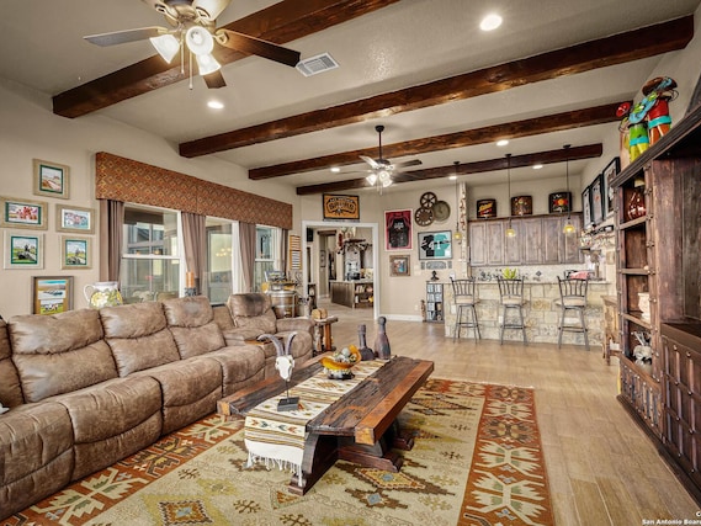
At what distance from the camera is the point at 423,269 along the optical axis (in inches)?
332

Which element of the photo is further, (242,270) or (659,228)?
(242,270)

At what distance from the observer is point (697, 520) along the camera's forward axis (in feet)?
5.41

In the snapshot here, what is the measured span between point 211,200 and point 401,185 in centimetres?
414

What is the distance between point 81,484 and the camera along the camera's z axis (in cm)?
206

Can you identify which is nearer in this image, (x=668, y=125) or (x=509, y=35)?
(x=668, y=125)

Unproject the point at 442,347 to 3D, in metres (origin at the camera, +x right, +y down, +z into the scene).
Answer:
(1.38, 1.27, 5.36)

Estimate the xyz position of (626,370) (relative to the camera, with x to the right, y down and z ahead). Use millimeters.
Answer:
(2242, 870, 2909)

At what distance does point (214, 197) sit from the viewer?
558 cm

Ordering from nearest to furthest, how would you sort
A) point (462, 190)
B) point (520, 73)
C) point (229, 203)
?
point (520, 73), point (229, 203), point (462, 190)

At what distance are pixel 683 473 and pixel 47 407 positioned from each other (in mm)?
3527

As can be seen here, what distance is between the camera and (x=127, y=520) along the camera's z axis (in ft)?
5.71

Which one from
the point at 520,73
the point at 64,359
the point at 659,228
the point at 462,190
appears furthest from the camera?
the point at 462,190

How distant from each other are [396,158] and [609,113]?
2876 millimetres

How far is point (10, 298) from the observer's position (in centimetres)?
339

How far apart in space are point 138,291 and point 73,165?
1625mm

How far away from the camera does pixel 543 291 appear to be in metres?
5.61

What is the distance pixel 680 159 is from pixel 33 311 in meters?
5.36

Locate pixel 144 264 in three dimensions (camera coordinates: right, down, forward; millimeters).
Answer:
(-2694, 16, 4760)

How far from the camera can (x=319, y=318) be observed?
489cm

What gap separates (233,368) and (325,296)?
11.9m

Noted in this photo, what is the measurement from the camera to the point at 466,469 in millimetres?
2107

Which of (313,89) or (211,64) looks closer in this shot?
(211,64)
